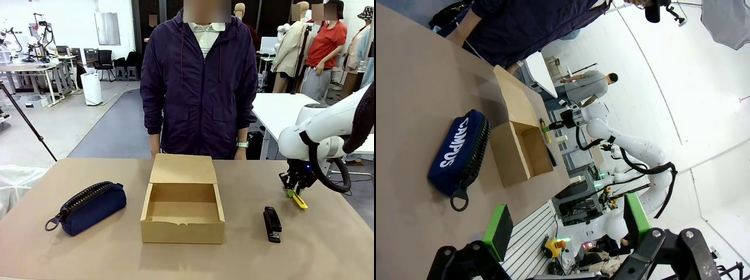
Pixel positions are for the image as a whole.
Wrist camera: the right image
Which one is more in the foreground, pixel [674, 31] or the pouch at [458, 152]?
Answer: pouch at [458, 152]
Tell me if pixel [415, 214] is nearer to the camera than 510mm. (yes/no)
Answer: yes
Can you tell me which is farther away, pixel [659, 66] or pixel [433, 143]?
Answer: pixel [659, 66]
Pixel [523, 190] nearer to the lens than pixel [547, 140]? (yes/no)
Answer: yes
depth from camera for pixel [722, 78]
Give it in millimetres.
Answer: 3327
